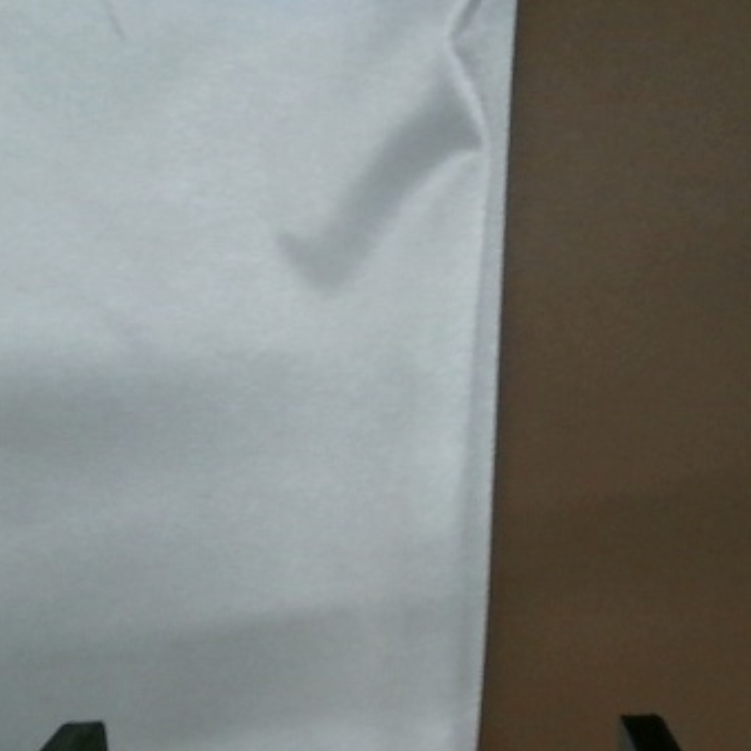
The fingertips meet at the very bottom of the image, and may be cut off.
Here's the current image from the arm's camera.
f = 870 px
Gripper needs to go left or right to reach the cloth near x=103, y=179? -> left
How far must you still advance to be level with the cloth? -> about 9.1 centimetres
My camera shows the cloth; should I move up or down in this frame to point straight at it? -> up
